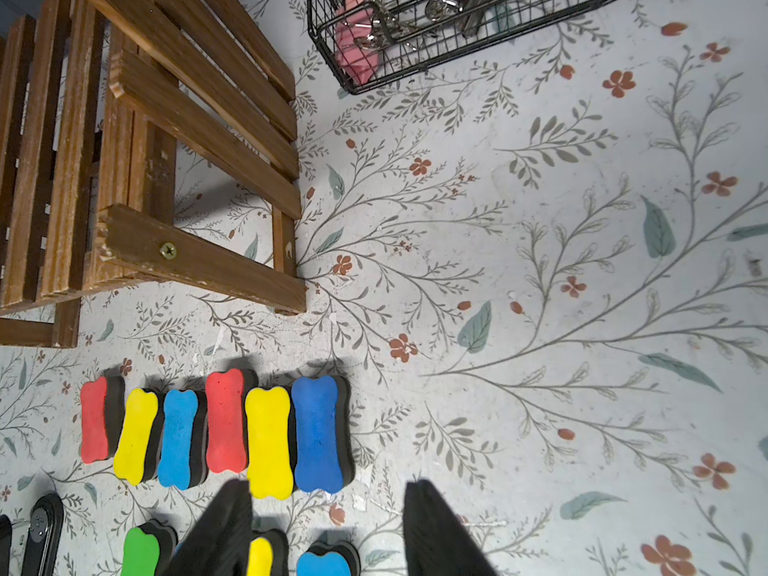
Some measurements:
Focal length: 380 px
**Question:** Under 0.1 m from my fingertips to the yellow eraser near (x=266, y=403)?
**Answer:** Nope

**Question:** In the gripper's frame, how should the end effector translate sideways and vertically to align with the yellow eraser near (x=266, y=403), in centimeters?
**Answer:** Move 4.9 cm left and 11.3 cm down.

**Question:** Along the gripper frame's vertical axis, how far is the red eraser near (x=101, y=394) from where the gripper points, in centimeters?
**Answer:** In the tool frame, the vertical correction needed to align with the red eraser near (x=101, y=394) is 15.9 cm down.

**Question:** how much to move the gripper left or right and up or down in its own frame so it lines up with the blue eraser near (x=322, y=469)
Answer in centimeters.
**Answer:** Move the gripper 0.6 cm left and 12.8 cm down.

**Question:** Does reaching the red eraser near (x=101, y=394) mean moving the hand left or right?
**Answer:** Pretty sure it's left.

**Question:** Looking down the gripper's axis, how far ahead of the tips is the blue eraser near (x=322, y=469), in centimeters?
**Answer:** About 11.1 cm, forward only.

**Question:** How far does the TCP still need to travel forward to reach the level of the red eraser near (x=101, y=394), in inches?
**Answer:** About 8.4 in.

